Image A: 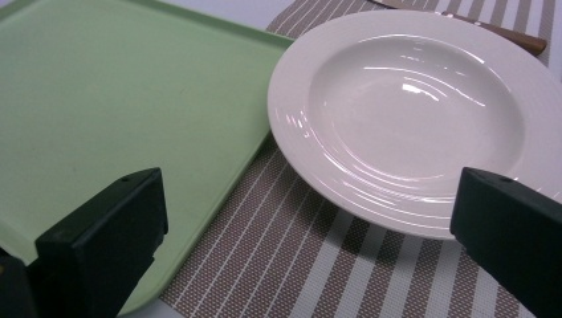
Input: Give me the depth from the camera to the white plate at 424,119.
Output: 0.233 m
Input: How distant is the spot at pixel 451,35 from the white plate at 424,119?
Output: 0.083 m
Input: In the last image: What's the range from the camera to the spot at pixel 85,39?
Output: 0.319 m
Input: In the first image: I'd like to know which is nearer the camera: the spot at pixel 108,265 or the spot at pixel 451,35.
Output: the spot at pixel 108,265
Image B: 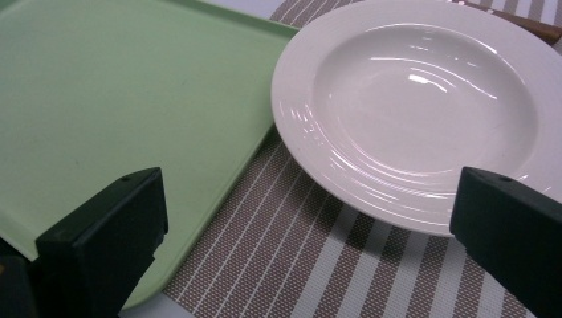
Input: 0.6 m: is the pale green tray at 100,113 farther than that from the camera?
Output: no
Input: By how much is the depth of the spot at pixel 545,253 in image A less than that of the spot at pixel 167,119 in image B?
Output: 0.180 m
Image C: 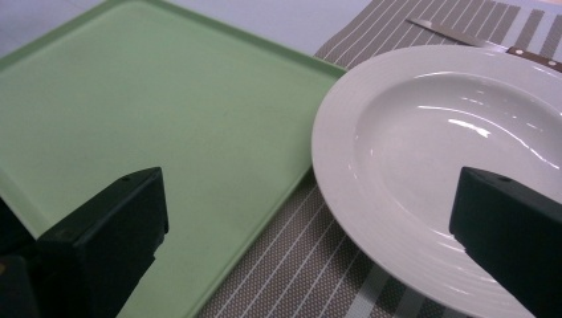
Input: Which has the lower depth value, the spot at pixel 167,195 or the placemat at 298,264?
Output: the placemat at 298,264
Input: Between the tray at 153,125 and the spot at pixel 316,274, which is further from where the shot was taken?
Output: the tray at 153,125
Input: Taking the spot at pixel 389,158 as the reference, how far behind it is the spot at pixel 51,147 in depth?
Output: 0.041 m
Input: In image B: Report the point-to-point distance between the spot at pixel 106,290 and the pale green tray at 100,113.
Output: 0.234 m
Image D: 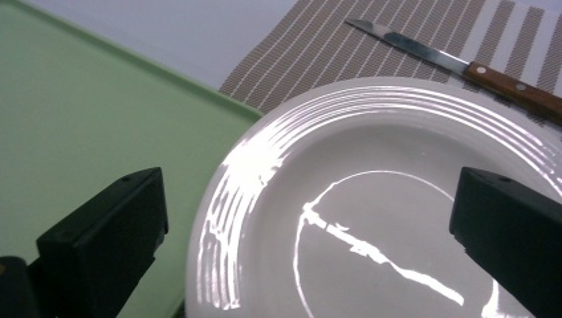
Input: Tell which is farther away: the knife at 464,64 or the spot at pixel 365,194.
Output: the knife at 464,64
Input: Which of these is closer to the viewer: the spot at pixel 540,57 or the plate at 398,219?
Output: the plate at 398,219
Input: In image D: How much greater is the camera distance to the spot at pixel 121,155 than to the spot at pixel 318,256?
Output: 0.047 m
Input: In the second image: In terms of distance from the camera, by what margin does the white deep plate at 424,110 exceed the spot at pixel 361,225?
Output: 0.037 m
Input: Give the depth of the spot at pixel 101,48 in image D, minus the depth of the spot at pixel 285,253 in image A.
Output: 0.074 m
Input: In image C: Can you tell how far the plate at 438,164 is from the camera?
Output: 0.217 m
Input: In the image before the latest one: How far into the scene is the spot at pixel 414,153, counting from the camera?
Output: 0.223 m
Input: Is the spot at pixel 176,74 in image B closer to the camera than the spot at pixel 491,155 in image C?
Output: no
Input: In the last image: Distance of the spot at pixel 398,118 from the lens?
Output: 0.175 m
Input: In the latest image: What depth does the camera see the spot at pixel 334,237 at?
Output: 0.169 m
